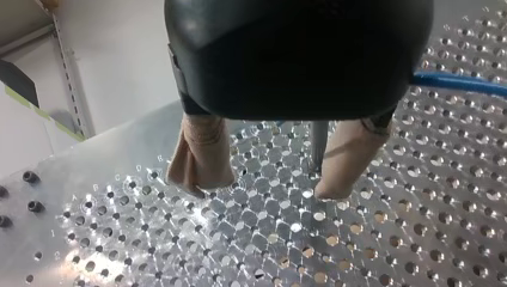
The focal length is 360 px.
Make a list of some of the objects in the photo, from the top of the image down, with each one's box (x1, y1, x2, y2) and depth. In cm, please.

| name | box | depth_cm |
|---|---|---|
| metal rod | [0, 24, 55, 57] | 133.7 |
| black panel | [0, 60, 39, 108] | 99.2 |
| metal rod | [311, 121, 329, 171] | 24.0 |
| black bolt | [23, 171, 39, 184] | 32.1 |
| black bolt | [28, 201, 44, 213] | 31.0 |
| black bolt | [0, 215, 12, 228] | 31.0 |

